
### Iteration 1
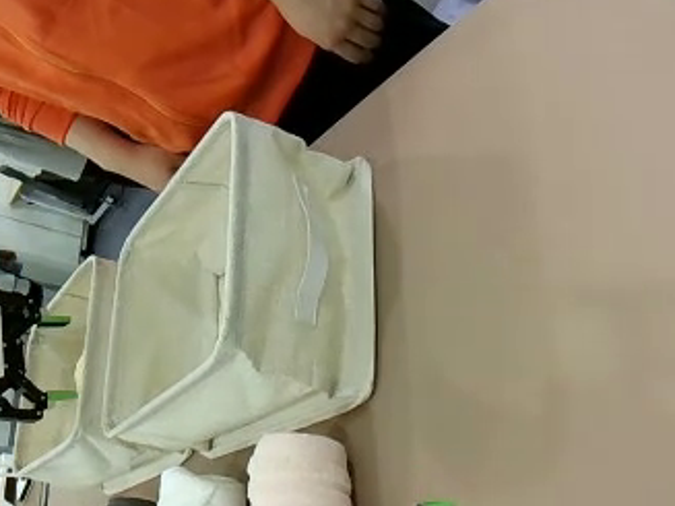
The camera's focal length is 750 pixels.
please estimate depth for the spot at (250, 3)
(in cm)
Roughly 76.2 cm.
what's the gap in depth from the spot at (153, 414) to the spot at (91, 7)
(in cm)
Roughly 10.2 cm.

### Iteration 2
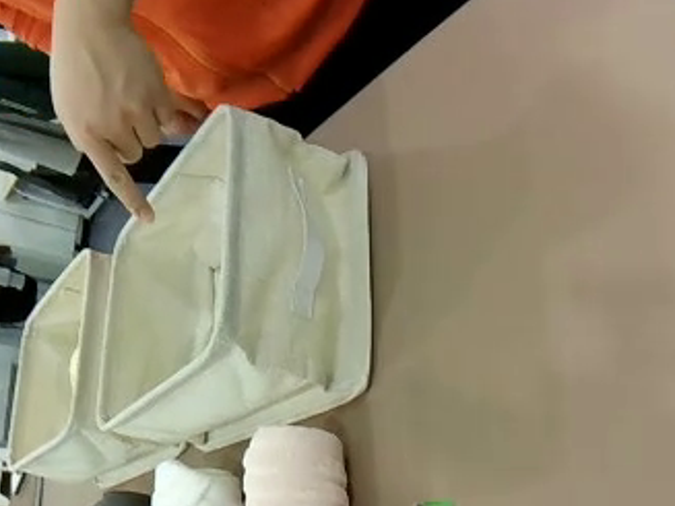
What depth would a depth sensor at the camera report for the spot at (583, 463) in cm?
Roughly 38.9 cm.
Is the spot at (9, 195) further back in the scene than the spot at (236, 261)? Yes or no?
Yes.
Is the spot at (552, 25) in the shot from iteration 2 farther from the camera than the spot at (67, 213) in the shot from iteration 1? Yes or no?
No.
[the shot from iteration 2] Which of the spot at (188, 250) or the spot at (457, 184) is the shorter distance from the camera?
The spot at (457, 184).
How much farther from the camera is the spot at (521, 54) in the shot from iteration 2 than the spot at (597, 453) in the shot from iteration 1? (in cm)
12.8 cm.
